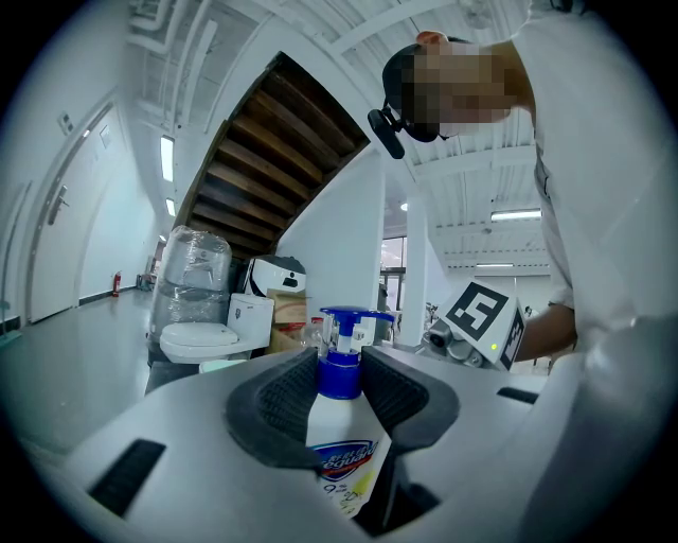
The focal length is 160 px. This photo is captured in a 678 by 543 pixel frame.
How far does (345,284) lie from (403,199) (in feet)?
8.403

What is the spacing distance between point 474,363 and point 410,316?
6.046 ft

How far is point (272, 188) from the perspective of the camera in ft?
5.644

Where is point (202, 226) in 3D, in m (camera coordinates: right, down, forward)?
(-1.775, -0.563, 1.667)

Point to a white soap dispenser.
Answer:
[341, 435]

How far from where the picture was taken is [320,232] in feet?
5.909

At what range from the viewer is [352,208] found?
62.64 inches

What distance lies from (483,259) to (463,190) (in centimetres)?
294.6

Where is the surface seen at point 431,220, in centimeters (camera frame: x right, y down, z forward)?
(188.3, -101.8, 293.8)

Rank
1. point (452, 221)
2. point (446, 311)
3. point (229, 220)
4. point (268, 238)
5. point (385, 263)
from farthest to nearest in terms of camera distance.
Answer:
1. point (385, 263)
2. point (452, 221)
3. point (268, 238)
4. point (229, 220)
5. point (446, 311)

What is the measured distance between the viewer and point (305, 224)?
6.676 feet

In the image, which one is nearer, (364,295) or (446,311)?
(446,311)

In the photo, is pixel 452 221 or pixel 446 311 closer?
pixel 446 311

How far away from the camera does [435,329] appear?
0.156m

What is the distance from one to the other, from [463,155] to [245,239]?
3125 millimetres

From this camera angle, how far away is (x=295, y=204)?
6.575 feet

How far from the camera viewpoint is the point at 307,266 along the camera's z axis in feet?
5.890

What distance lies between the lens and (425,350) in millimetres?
174
